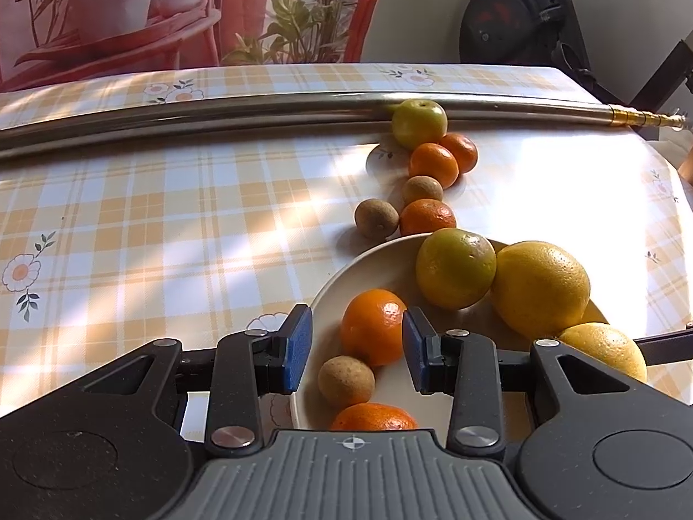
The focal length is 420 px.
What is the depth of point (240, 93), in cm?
39.0
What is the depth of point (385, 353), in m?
0.190
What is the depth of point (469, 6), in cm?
134.3
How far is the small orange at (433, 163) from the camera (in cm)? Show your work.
Real size ~ 4.0 cm
Edge pixels: (410, 155), (459, 173)
Apparent size = sqrt((459 - 410)**2 + (173 - 155)**2) = 52 px
Depth = focal length * real size / apparent size = 420 * 4.0 / 52 = 32.3 cm
